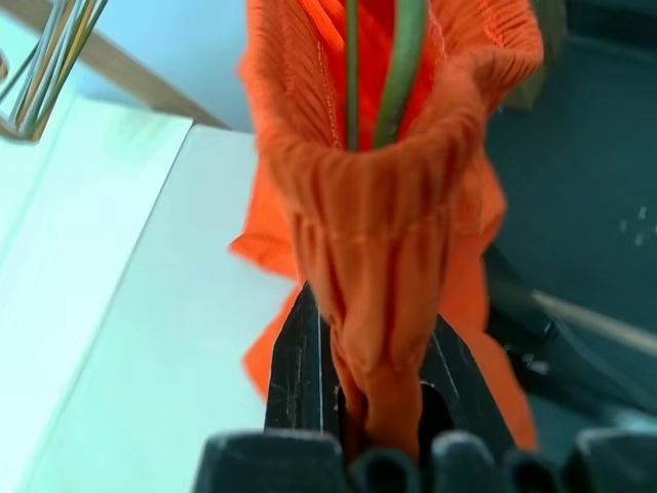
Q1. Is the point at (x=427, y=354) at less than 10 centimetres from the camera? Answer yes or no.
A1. yes

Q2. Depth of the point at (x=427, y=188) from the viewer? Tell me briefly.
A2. The depth of the point at (x=427, y=188) is 5.8 centimetres.

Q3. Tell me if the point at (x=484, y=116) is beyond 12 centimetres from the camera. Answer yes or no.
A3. no

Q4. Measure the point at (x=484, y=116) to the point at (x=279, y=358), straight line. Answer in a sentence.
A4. The point at (x=484, y=116) and the point at (x=279, y=358) sit about 5.1 centimetres from each other.

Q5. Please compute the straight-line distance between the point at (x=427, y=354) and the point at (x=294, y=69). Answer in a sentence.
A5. The point at (x=427, y=354) and the point at (x=294, y=69) are 6.3 centimetres apart.

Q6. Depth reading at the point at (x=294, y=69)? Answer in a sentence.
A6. In camera coordinates, the point at (x=294, y=69) has a depth of 8.5 centimetres.

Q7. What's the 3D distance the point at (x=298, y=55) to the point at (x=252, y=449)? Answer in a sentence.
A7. The distance of the point at (x=298, y=55) from the point at (x=252, y=449) is about 7.9 centimetres.

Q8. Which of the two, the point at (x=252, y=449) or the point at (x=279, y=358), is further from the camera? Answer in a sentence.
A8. Of the pair the point at (x=252, y=449) and the point at (x=279, y=358), the one farther out is the point at (x=279, y=358).

